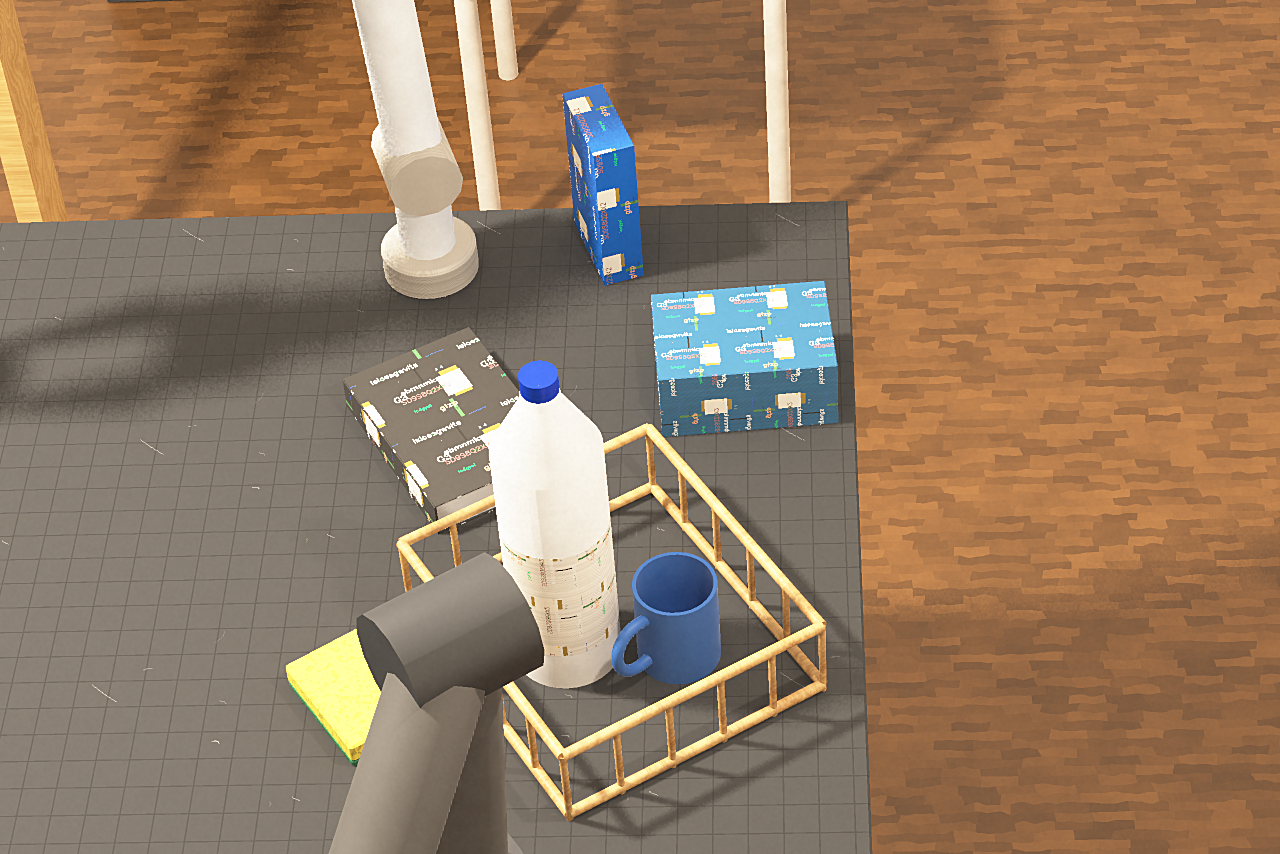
Could you estimate how far the bottle near (557,527) is from the camera?
Options: 4 ft | 5 ft | 8 ft | 11 ft
Answer: 8 ft
At what distance from the camera does the point at (32,618) appear?
Options: 8 ft | 17 ft | 37 ft | 4 ft
Answer: 8 ft
how far away is the point at (971,17) from the camera in this shot
Options: 7 ft | 14 ft
Answer: 14 ft
Report the depth value at the book near (436,420).
Options: 9 ft | 16 ft | 55 ft | 30 ft
Answer: 9 ft
Depth to the box near (745,358), please.
Options: 21 ft | 8 ft | 13 ft | 33 ft
Answer: 8 ft
